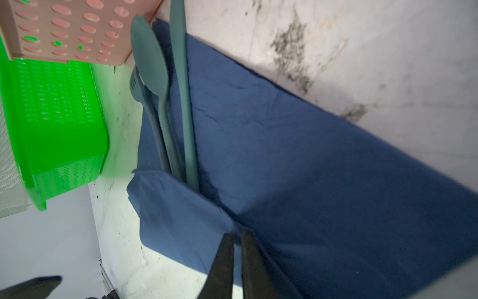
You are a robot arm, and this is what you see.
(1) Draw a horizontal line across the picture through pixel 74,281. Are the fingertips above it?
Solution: Yes.
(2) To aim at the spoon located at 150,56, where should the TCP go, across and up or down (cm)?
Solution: left by 6.1 and up by 8.6
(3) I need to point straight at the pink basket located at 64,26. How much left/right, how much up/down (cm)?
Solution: left by 12.5 and up by 10.5
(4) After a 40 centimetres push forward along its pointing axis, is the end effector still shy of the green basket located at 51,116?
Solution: No.
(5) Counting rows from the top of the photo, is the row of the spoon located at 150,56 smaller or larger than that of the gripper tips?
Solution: Smaller.
